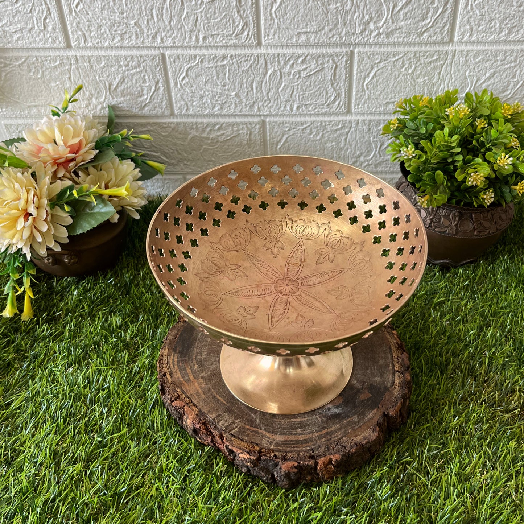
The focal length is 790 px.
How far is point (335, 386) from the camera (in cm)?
68.1
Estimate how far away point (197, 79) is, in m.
0.81
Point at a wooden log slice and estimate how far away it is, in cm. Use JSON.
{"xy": [288, 434], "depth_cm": 65.3}
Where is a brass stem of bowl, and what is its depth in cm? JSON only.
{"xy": [285, 379], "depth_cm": 68.2}
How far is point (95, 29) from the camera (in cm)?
78.0
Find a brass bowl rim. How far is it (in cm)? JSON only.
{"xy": [275, 343], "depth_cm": 55.2}
